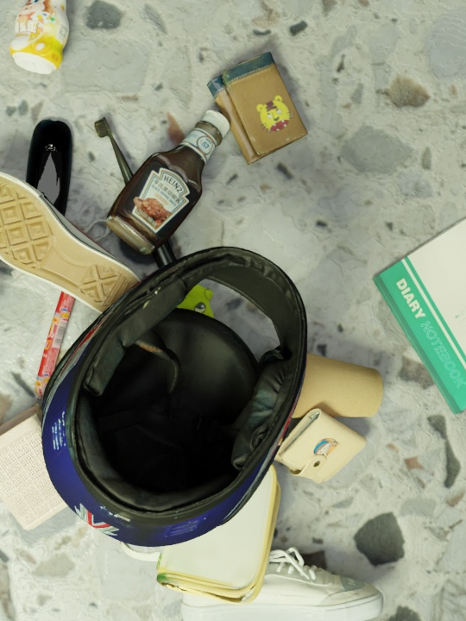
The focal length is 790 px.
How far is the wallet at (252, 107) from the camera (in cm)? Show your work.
Endpoints: (237, 64), (278, 150)
True size ≈ 11.8 cm
Size in pixels = sqrt((278 - 237)^2 + (150 - 64)^2) = 95 px
Depth = focal length * true size / size in pixels = 790 * 11.8 / 95 = 98.1 cm
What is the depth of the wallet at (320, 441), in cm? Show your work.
Endpoints: (339, 421), (296, 475)
True size ≈ 8.4 cm
Size in pixels = sqrt((339 - 296)^2 + (475 - 421)^2) = 69 px
Depth = focal length * true size / size in pixels = 790 * 8.4 / 69 = 96.2 cm
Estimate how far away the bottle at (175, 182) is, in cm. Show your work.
Endpoints: (214, 109), (119, 238)
True size ≈ 19.2 cm
Size in pixels = sqrt((214 - 119)^2 + (238 - 109)^2) = 160 px
Depth = focal length * true size / size in pixels = 790 * 19.2 / 160 = 94.8 cm
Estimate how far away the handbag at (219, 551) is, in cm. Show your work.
Endpoints: (157, 581), (280, 488)
True size ≈ 18.1 cm
Size in pixels = sqrt((280 - 157)^2 + (581 - 488)^2) = 154 px
Depth = focal length * true size / size in pixels = 790 * 18.1 / 154 = 92.9 cm
